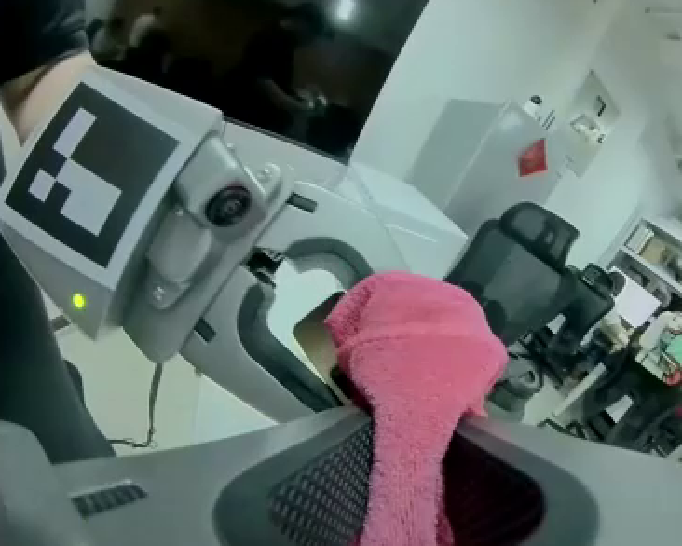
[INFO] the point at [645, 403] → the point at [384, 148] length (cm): 201
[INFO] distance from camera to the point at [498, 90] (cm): 128
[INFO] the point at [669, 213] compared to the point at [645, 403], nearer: point at [645, 403]
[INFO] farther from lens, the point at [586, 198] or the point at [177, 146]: point at [586, 198]
